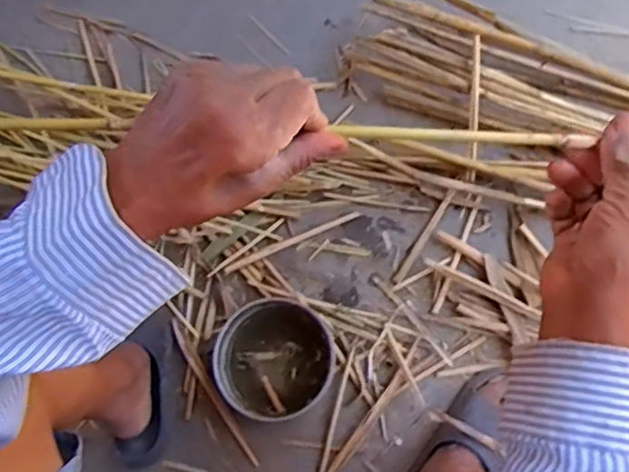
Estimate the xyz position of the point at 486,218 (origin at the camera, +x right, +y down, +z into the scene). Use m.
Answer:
(0.258, -0.026, 0.917)

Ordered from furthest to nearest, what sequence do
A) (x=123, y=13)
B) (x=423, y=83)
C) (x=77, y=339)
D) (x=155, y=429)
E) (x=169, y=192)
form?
(x=123, y=13), (x=423, y=83), (x=155, y=429), (x=77, y=339), (x=169, y=192)

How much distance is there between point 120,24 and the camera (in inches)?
41.37

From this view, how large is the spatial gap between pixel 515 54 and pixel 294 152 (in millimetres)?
648

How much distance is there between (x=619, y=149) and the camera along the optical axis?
1.192ft

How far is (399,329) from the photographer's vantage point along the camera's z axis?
884 mm

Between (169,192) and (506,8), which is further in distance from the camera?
(506,8)

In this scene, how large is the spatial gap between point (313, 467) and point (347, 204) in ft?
1.26

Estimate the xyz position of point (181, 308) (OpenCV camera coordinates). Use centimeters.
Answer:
(-19.9, 10.7, 91.4)

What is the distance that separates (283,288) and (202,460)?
26.9cm

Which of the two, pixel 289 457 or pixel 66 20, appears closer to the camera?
pixel 289 457

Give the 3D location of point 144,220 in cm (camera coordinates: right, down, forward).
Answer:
(-9.2, -0.9, 33.4)

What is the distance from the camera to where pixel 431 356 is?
0.87m

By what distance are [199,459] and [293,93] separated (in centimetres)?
68.9

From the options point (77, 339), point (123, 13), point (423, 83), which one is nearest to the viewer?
point (77, 339)

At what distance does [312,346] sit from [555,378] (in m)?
0.54

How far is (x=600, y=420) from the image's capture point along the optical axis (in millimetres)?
331

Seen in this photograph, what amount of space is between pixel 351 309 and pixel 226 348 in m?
0.19

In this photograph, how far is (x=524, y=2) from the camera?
1.01 meters

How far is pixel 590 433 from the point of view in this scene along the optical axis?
33.1cm

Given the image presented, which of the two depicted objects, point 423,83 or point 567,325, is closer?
point 567,325

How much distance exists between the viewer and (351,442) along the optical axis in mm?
845

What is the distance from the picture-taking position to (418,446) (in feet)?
2.77
